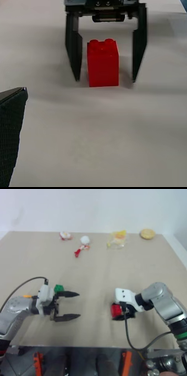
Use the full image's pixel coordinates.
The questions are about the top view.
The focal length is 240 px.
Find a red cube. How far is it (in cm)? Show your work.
Pixel: (102, 62)
Edges: (102, 41), (102, 86)
Span in the image = 86 − 41 = 45 px
True span ≈ 4.7 cm
Distance from the camera = focal length × true span ÷ span in the image = 240 × 4.7 ÷ 45 = 25.1 cm
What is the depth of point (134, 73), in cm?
24.7
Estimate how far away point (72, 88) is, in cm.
26.0
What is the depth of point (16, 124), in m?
0.087
